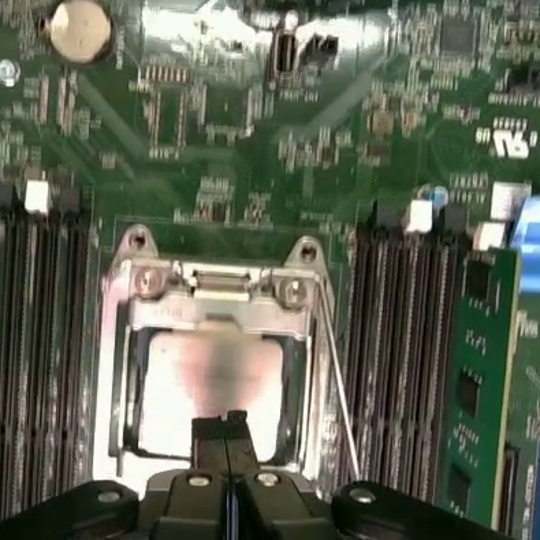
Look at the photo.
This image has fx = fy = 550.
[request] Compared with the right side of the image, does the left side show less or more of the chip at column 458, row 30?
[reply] less
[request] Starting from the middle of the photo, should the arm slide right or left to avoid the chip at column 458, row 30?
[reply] left
